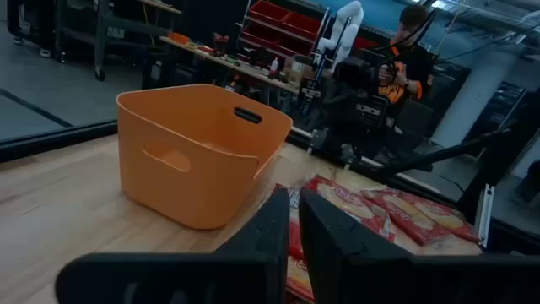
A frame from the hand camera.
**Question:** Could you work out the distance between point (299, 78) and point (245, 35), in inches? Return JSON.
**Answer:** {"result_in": 37.7}

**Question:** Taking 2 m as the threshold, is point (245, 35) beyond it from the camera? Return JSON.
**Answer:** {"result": true}

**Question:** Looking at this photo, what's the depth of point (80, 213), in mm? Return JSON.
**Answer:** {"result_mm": 294}

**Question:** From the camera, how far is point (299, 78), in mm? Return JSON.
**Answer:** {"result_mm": 3262}

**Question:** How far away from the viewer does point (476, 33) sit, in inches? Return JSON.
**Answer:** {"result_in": 152.2}

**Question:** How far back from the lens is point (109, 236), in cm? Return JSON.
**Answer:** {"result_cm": 28.1}

